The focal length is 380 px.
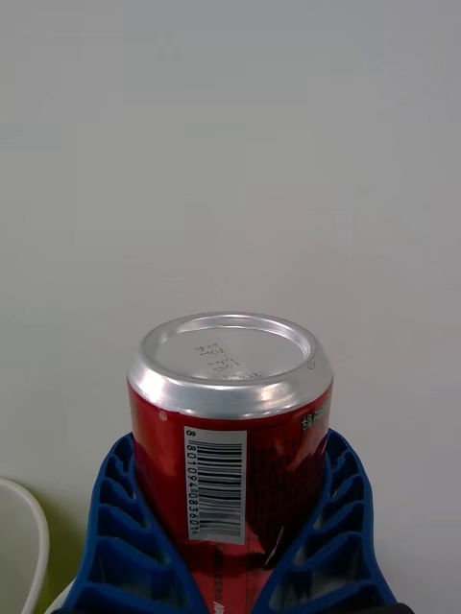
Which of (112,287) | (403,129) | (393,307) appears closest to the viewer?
(403,129)

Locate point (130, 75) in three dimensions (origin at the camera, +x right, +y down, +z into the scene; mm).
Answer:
(-48, -117, 187)

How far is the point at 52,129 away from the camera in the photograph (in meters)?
0.204

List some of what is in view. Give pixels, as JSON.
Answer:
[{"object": "can", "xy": [231, 432]}]

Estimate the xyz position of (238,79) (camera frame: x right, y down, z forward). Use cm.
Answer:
(0.6, -10.9, 17.6)

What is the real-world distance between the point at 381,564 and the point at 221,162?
0.280m

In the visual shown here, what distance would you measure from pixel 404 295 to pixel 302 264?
0.053 m

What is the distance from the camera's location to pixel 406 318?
0.187 m

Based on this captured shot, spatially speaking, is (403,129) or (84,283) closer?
(403,129)

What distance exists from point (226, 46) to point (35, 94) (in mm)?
106

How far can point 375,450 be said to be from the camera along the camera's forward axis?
219mm

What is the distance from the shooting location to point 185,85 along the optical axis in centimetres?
18.3

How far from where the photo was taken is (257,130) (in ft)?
0.588

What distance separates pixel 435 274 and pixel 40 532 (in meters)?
0.309

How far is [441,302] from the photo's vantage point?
0.183 metres

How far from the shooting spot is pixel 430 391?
0.197 m

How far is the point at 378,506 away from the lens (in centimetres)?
23.5

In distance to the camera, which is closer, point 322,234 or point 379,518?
point 322,234
